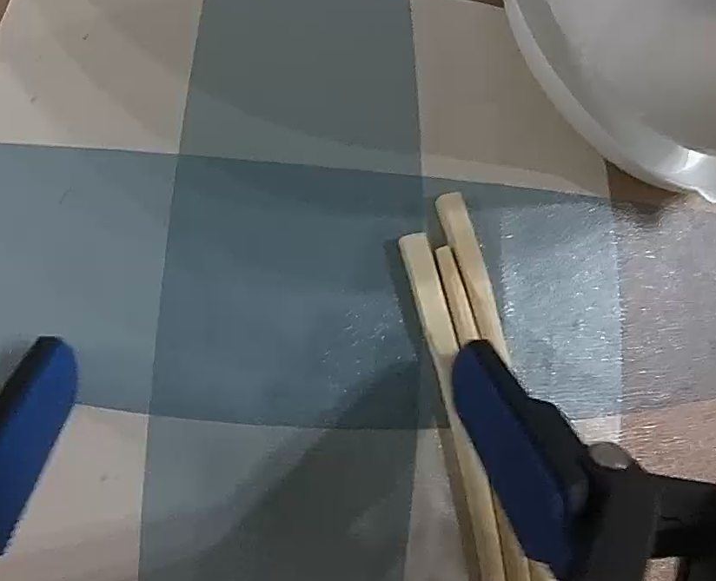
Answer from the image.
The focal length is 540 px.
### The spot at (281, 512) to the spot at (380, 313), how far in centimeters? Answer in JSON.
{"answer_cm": 5.3}

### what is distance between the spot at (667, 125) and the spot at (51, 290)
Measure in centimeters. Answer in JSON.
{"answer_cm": 16.1}

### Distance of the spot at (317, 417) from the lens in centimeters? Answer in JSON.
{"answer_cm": 12.2}

